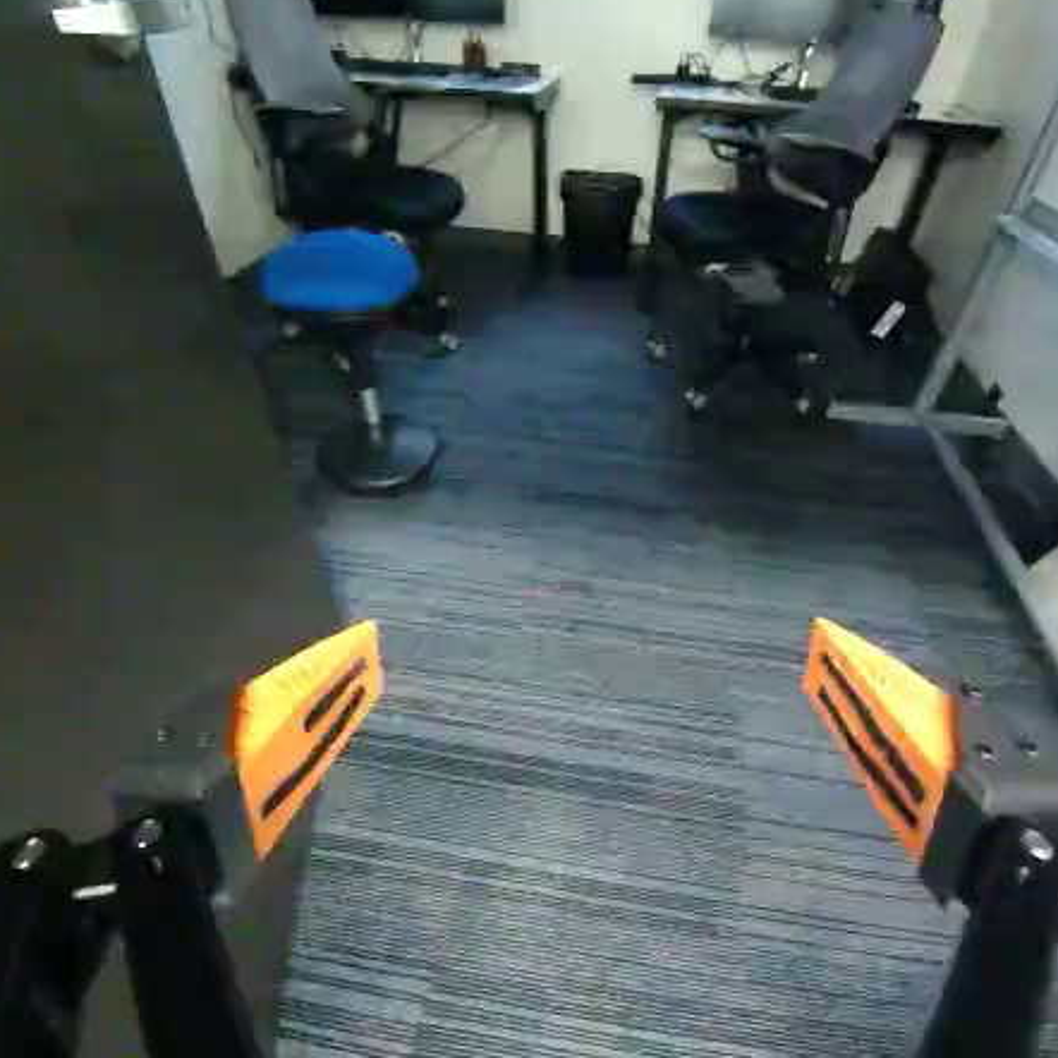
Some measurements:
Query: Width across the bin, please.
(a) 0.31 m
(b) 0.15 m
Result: a
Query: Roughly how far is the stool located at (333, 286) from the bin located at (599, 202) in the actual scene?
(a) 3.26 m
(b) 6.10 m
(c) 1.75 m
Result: c
